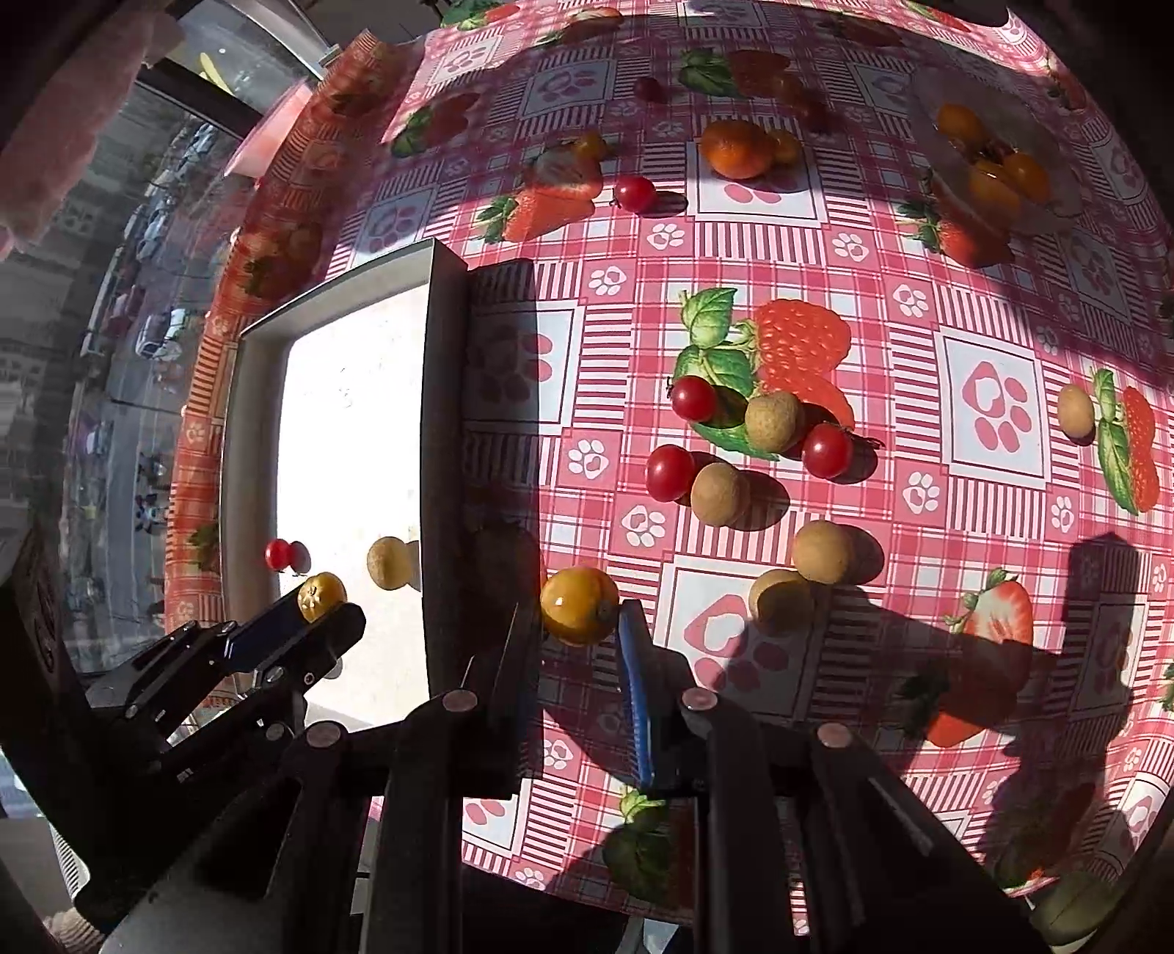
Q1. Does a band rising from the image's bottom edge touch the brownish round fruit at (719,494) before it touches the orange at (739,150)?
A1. Yes.

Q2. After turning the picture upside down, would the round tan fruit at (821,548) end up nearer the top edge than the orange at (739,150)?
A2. Yes.

